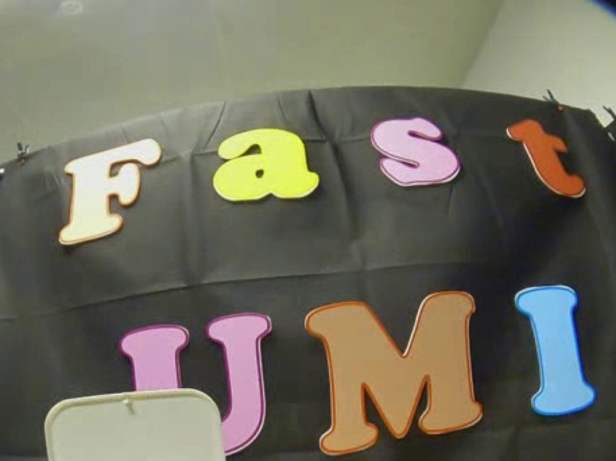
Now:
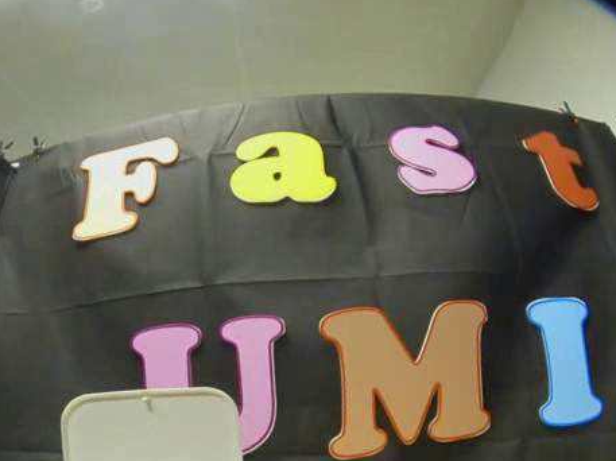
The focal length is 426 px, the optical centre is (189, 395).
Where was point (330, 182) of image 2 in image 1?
[313, 178]
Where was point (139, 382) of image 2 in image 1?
[128, 383]
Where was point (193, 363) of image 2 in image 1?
[181, 363]
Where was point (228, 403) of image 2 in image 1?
[209, 404]
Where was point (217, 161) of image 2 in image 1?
[200, 160]
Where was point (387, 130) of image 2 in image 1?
[369, 123]
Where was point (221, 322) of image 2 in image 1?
[208, 322]
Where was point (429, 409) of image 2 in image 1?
[419, 401]
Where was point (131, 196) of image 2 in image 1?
[115, 198]
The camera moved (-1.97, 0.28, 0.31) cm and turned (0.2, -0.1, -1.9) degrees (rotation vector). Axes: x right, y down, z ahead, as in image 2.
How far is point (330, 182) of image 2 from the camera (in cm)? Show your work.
In image 1: (313, 178)
Lens distortion: too large to triangulate
Depth: about 76.4 cm
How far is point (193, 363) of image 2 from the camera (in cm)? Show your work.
In image 1: (181, 363)
Lens distortion: small
Without the rotation = (181, 363) rotated by (-0.2, 0.1, 1.9) degrees = (183, 364)
Shift in x = 183 - 193 = -10 px
Pixels from centre = 183 - 189 = -6 px
Depth = (focal length * move right - pixels from centre * move ahead) / shift = (426 * (-1.97) - (-6) * 0.31) / (-10) = (-839.22 - (-1.86)) / (-10) = -837.36 / (-10) = 83.7 cm
